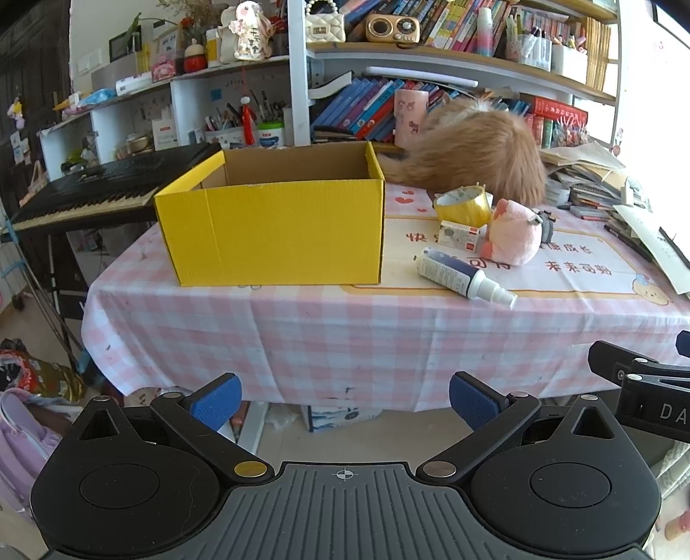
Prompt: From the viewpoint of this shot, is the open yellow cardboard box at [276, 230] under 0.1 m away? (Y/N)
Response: N

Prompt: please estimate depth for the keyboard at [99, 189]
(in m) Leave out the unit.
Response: 0.695

